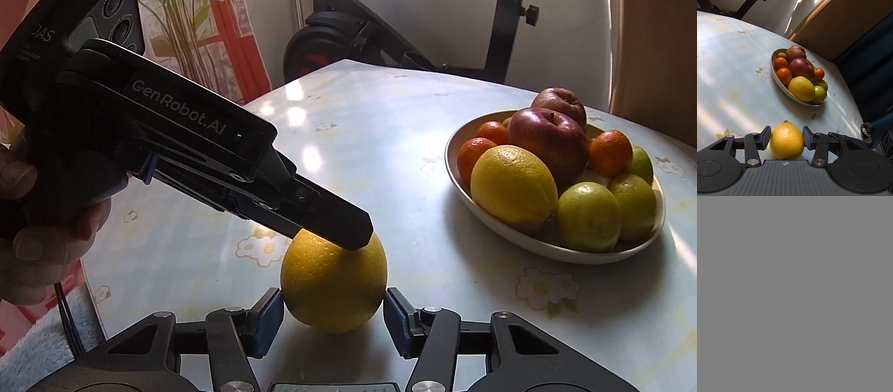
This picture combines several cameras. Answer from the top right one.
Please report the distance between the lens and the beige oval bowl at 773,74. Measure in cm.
About 22.0 centimeters.

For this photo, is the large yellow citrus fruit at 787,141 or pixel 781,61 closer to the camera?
The large yellow citrus fruit at 787,141.

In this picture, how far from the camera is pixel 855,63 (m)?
About 0.578 meters.

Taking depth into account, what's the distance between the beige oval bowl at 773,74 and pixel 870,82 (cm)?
About 55.2 centimeters.

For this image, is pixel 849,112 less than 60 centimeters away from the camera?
Yes.

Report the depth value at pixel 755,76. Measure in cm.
About 21.3 centimeters.

